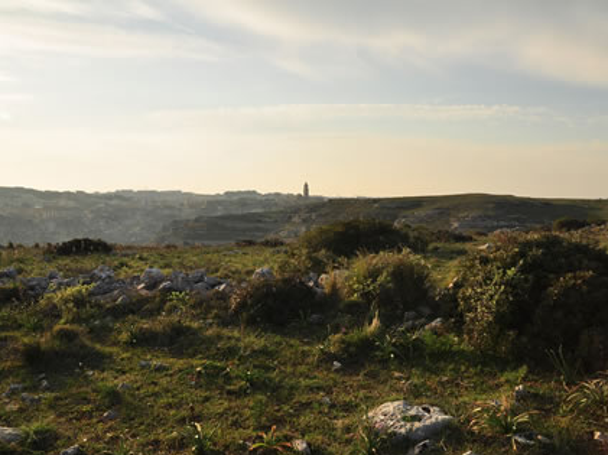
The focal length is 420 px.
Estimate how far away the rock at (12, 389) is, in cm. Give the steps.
Endpoints: (3, 392), (24, 386)
True size ≈ 31.5 cm
Apparent size = √((24 − 3)² + (392 − 386)²) = 22 px
Depth = focal length × true size ÷ apparent size = 420 × 31.5 ÷ 22 = 601.4 cm
